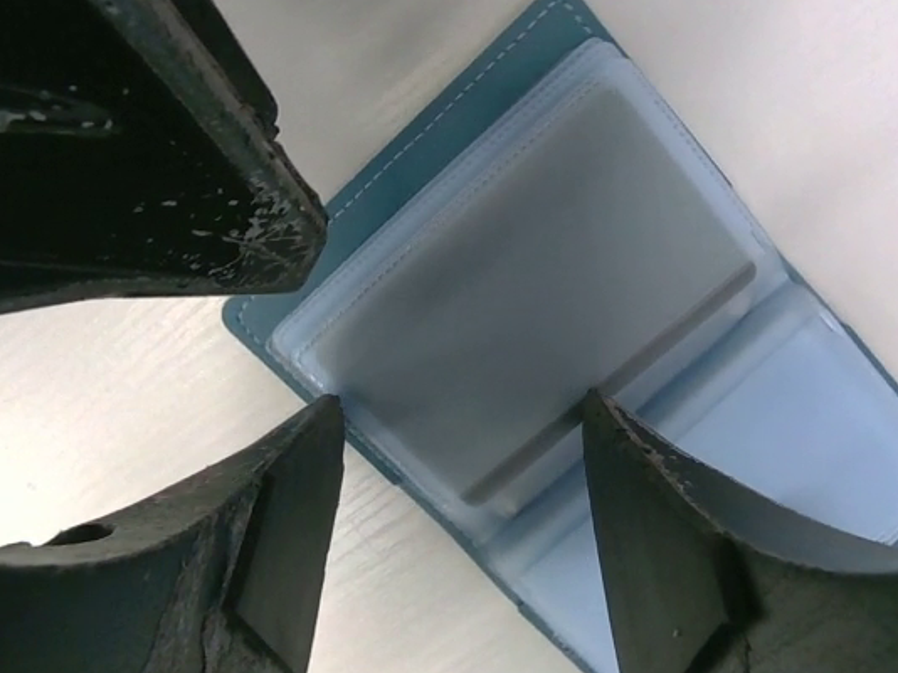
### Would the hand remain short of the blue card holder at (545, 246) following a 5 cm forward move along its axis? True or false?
false

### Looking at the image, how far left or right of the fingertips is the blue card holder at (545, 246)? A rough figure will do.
Maybe 2 cm to the right.

